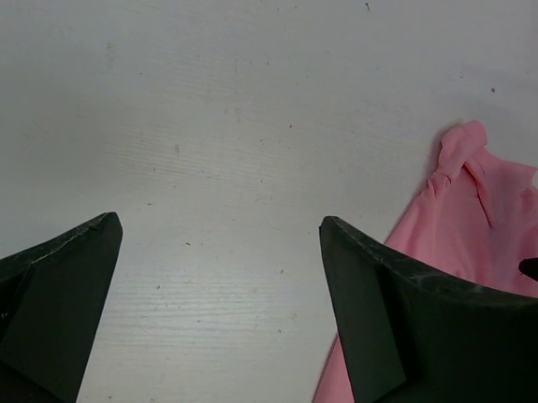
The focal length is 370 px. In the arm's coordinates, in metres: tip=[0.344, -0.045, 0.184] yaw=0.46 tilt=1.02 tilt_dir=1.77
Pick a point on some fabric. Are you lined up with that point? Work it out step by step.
Fabric: at (470, 225)
Where the gripper would land if it went straight down: (150, 218)
Error right in the image ≈ 0.371 m
Error up in the image ≈ -0.012 m
Image right, in the arm's axes = (cos(yaw), sin(yaw)) = (cos(0.46), sin(0.46)) = (0.896, 0.444)
Image up, in the arm's axes = (-sin(yaw), cos(yaw)) = (-0.444, 0.896)
Move = error right × image right + error up × image up = 0.371 × (0.896, 0.444) + (-0.012) × (-0.444, 0.896) = (0.338, 0.154) m
Goal = tip + move = (0.344, -0.045) + (0.338, 0.154) = (0.682, 0.109) m
Distance to move = √(0.338² + 0.154²) = 0.371 m
Lined up (within 0.02 m)? 0.371 ≥ 0.02, so no
